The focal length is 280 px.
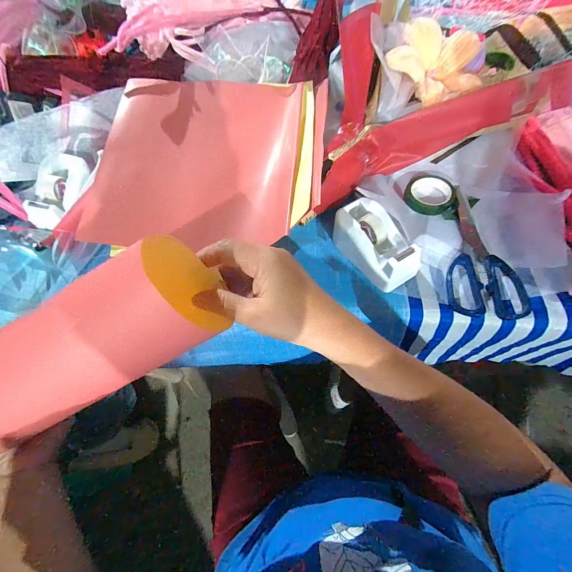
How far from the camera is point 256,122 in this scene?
405mm

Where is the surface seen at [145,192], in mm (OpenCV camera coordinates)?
(-178, -118, 356)

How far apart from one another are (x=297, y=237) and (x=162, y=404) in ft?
2.765

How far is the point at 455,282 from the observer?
1.013ft

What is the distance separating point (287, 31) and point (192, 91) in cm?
22.6

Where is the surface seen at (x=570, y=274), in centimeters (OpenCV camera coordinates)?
(29.0, -1.2, 28.6)

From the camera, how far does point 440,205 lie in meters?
0.345

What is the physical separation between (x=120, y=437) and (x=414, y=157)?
3.273ft

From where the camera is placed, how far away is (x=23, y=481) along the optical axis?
267 millimetres

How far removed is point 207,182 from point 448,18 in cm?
46.8

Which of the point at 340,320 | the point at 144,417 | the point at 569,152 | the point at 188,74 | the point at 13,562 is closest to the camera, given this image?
the point at 340,320

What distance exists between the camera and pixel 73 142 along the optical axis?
40.2cm

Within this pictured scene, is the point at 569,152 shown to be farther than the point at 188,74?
No

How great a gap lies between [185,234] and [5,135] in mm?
270

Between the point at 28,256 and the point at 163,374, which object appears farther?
the point at 163,374

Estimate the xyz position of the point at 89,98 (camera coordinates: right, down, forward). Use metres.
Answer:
(-0.280, -0.267, 0.401)

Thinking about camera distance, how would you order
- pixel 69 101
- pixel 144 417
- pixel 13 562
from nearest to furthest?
pixel 13 562
pixel 69 101
pixel 144 417

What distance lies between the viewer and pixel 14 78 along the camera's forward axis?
18.35 inches

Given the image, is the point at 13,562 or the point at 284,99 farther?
the point at 284,99

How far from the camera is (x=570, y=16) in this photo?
0.427m

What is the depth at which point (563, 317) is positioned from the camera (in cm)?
28.5

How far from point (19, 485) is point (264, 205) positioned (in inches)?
14.83

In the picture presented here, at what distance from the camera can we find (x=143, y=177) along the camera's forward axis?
1.195ft
